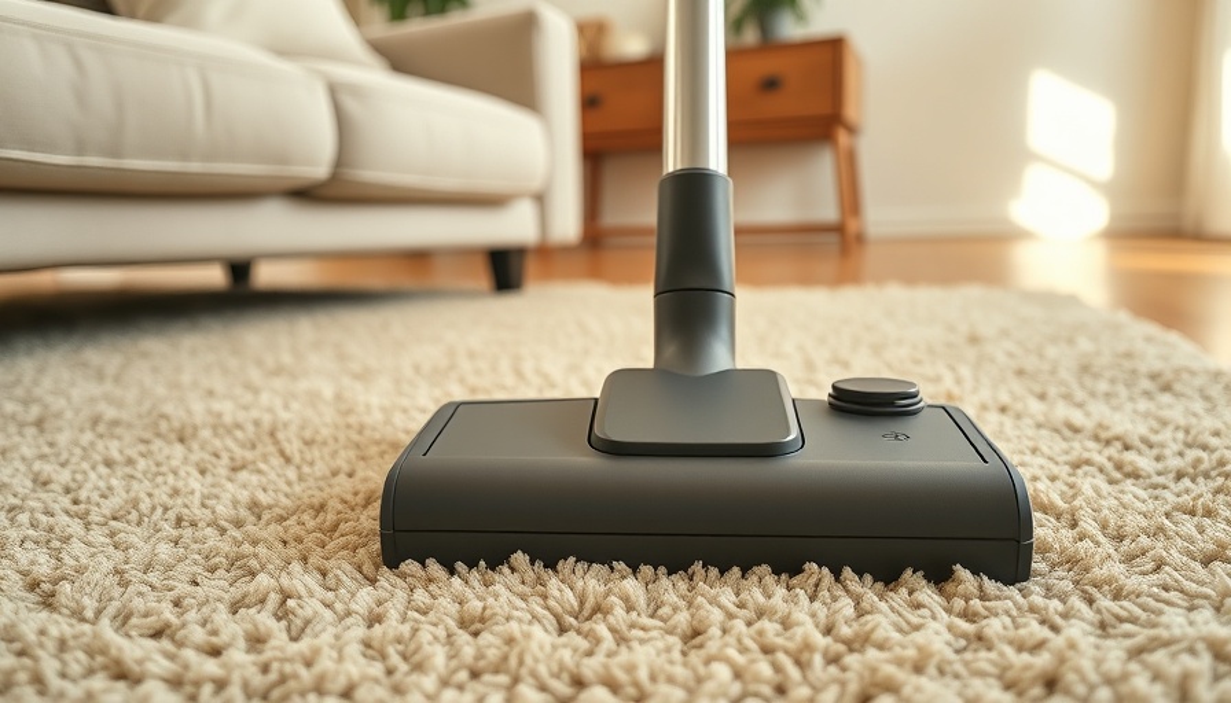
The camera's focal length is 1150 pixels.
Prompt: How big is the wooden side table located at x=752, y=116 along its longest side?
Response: 92 cm or so.

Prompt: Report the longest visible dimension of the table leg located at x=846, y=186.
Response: Looks like 40 cm.

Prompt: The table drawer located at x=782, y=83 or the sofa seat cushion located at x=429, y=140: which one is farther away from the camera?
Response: I'd go with the table drawer.

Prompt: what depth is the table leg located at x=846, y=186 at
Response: About 382 cm.

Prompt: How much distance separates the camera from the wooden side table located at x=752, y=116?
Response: I'd say 381 cm.

